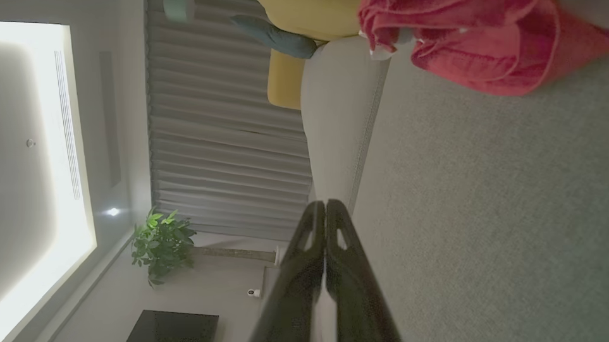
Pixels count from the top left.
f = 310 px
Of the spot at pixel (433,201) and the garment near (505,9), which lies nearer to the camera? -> garment near (505,9)
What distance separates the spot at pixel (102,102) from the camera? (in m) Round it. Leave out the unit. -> 3.46
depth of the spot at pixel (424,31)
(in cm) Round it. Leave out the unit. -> 18
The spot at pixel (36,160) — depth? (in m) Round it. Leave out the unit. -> 2.55
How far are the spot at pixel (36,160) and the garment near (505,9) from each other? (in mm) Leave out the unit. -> 3286
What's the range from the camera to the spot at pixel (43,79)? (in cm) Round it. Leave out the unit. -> 252
